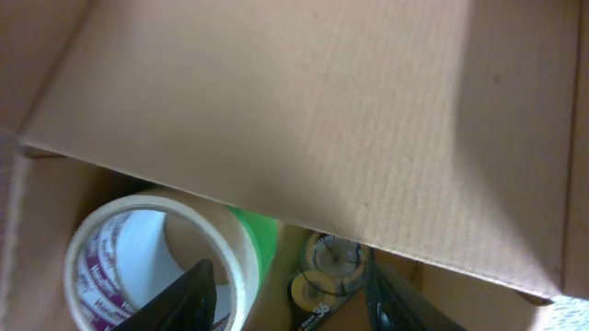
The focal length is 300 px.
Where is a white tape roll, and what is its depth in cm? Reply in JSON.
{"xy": [121, 266], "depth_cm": 17.5}
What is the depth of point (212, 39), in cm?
11.7
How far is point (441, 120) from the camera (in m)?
0.10
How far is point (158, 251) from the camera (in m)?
0.21
